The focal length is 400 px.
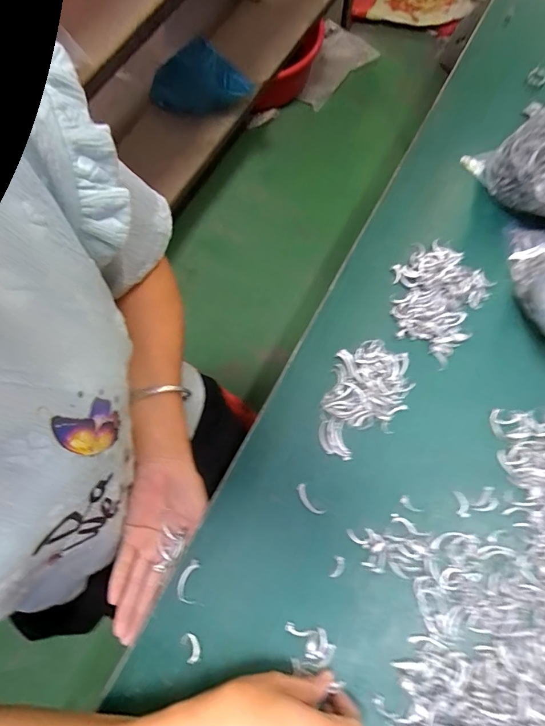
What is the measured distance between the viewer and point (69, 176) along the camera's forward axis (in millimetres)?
237

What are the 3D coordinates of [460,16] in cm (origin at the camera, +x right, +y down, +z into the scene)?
(61.8, -114.1, 131.4)

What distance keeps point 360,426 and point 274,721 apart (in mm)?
220

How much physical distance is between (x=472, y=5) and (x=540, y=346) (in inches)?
58.57

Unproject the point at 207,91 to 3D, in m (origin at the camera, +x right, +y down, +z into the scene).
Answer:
(-0.174, -0.727, 1.068)

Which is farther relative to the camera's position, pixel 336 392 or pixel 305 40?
pixel 305 40

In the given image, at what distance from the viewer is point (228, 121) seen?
110.4 centimetres

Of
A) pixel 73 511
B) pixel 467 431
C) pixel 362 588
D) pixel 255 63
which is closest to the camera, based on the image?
pixel 73 511

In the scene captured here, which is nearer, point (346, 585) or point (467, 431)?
point (346, 585)

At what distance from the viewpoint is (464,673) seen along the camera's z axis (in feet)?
1.02

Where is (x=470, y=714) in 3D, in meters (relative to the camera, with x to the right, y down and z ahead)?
(0.150, 0.268, 0.303)

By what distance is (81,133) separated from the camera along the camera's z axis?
23.3cm

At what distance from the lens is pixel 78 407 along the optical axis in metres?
0.24

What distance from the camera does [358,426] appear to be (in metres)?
0.37

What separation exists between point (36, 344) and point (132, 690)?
27.5 cm

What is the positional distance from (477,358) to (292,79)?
1206 mm

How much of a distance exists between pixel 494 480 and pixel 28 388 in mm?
372

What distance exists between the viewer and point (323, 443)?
0.37 metres

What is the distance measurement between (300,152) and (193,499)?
1360 millimetres

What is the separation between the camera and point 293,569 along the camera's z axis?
0.34m

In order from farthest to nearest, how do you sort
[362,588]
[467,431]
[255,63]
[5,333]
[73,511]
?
1. [255,63]
2. [467,431]
3. [362,588]
4. [73,511]
5. [5,333]

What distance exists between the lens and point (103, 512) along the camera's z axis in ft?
1.00

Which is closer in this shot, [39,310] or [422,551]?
[39,310]
